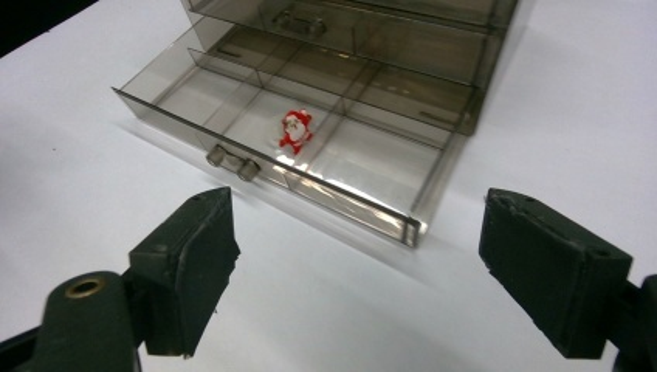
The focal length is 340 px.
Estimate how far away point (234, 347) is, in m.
0.156
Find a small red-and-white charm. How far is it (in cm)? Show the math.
Position in the image: (298, 135)
Opposite edges: (293, 152), (300, 111)
Size in the image = sqrt((300 - 293)^2 + (152 - 111)^2) = 42 px
Actual size: about 2.6 cm
Distance = focal length * actual size / size in the image = 340 * 2.6 / 42 = 21.0 cm
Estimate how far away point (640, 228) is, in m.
0.165
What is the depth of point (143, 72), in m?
0.243
